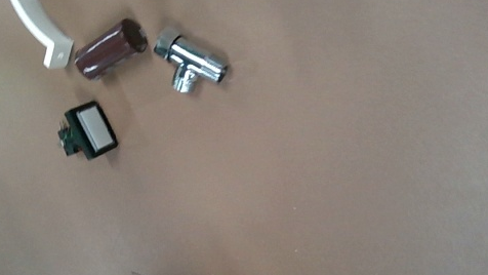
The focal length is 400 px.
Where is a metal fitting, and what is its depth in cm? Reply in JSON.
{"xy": [196, 63], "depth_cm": 30.5}
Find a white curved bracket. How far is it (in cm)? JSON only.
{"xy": [38, 20], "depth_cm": 36.0}
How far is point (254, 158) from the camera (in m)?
0.337
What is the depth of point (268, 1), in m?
0.282
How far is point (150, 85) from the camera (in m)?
0.353
